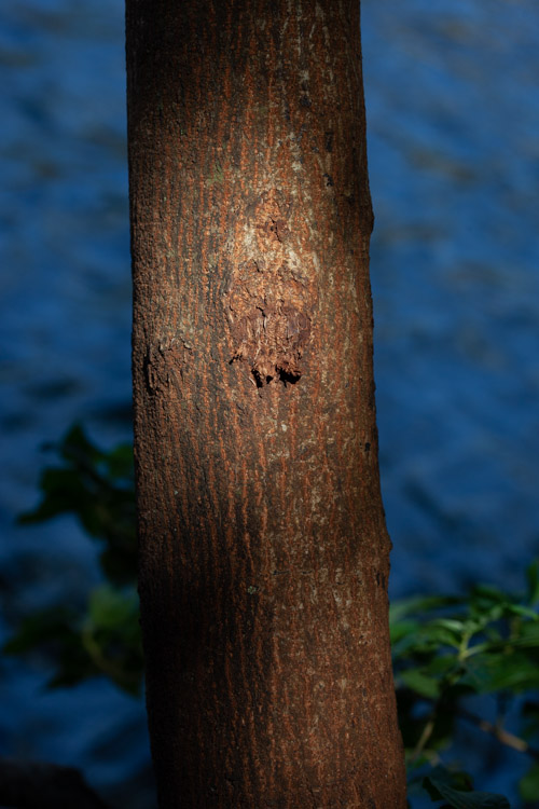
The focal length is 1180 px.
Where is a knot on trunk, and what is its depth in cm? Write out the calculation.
Pixel: (270, 320)
Edge pixels: (259, 261), (276, 381)
Apparent span = √((276 - 259)² + (381 - 261)²) = 121 px
Physical span ≈ 8.0 cm
Distance from the camera = focal length · physical span / apparent span = 1180 · 8.0 / 121 = 78.0 cm
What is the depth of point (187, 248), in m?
0.79
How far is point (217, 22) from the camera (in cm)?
78.5
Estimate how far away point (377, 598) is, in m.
0.84
